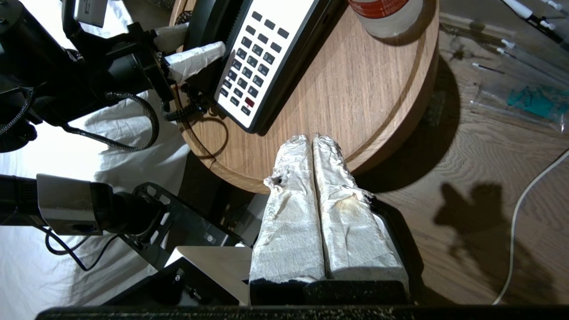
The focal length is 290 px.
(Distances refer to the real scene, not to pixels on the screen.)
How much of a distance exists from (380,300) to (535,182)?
87.9cm

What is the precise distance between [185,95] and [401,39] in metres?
0.33

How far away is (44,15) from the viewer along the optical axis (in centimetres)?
48.8

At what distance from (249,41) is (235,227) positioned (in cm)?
61.7

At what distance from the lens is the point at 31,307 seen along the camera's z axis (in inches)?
29.76

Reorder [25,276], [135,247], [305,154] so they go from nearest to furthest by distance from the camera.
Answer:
1. [305,154]
2. [135,247]
3. [25,276]

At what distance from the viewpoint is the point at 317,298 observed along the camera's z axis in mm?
63

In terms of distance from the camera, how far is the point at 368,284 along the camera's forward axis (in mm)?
66

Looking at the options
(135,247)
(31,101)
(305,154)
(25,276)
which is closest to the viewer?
(305,154)

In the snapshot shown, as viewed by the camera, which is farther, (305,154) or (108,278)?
(108,278)

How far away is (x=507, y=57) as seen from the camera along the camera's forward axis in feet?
1.89

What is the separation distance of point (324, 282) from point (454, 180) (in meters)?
0.86

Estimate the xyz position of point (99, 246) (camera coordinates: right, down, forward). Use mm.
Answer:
(-457, 211, 699)

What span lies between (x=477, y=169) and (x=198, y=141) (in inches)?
28.54

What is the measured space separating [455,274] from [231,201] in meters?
0.70

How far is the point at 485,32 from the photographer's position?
2.260ft

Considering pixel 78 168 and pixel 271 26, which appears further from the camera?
pixel 78 168

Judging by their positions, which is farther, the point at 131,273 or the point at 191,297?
the point at 131,273

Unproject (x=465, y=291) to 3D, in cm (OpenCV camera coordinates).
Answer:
(51.2, 37.1, 80.5)

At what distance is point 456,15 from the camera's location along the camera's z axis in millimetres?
721

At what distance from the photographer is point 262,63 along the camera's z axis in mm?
345

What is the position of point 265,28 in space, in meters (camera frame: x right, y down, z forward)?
(-0.023, -0.157, 0.337)

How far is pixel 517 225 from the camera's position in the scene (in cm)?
72.9
